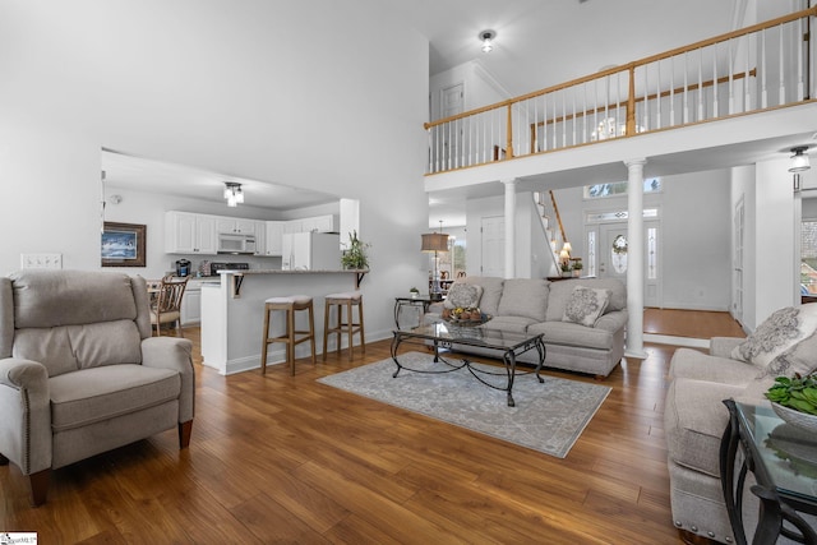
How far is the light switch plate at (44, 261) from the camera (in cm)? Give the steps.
Edge pixels: (20, 261), (62, 261)
True span ≈ 32.4 cm
Span in the image = 62 − 20 = 42 px
Focal length ≈ 370 px
Depth = focal length × true span / span in the image = 370 × 32.4 / 42 = 285.4 cm
